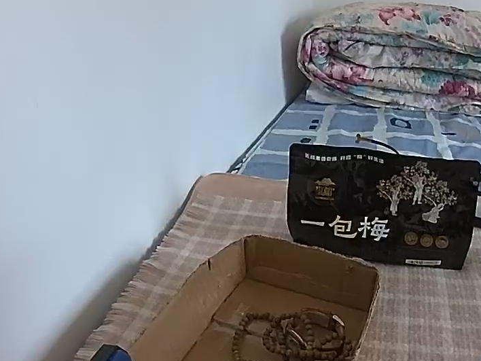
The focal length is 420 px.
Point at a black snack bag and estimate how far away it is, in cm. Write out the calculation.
Pixel: (354, 200)
Opposite edges: (287, 196), (474, 216)
Apparent size = sqrt((474 - 287)^2 + (216 - 196)^2) = 188 px
Physical size ≈ 23.6 cm
Distance = focal length * physical size / apparent size = 420 * 23.6 / 188 = 52.7 cm
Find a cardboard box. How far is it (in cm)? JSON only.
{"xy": [259, 274], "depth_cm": 49.3}
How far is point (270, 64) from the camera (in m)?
1.072
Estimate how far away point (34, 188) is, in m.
0.345
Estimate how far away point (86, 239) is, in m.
0.434
